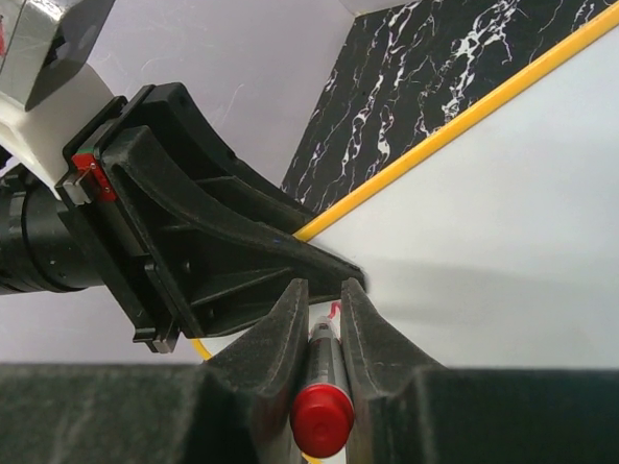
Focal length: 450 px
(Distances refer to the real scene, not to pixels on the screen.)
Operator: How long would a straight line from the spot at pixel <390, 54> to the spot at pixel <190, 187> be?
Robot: 0.528 m
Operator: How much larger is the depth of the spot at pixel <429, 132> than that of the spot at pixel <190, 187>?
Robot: 0.338 m
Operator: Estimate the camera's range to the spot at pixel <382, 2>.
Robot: 0.686 m
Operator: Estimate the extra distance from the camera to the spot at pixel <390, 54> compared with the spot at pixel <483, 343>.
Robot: 0.415 m
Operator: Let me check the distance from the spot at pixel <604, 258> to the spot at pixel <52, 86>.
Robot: 0.224 m
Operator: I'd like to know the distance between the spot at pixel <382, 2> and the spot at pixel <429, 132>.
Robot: 0.289 m
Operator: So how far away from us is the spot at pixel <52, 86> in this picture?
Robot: 0.161 m
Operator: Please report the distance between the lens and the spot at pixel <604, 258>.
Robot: 0.183 m
